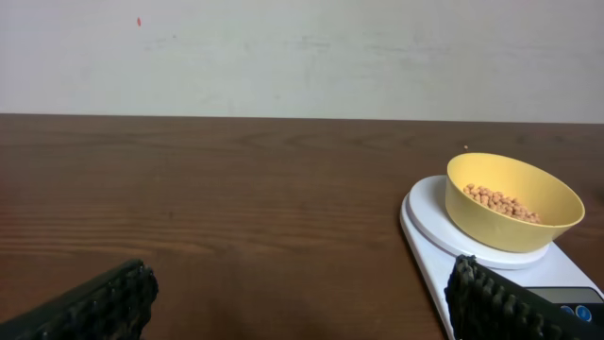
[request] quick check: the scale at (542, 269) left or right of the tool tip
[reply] right
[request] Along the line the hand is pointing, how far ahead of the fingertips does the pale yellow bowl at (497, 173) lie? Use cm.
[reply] 23.9 cm
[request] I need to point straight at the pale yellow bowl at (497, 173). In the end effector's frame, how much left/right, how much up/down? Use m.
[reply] right by 0.220 m; down by 0.083 m
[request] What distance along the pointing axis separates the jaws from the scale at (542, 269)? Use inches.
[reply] 5.7 in
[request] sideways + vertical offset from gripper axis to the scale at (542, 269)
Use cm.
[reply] right by 22.4 cm; down by 13.7 cm
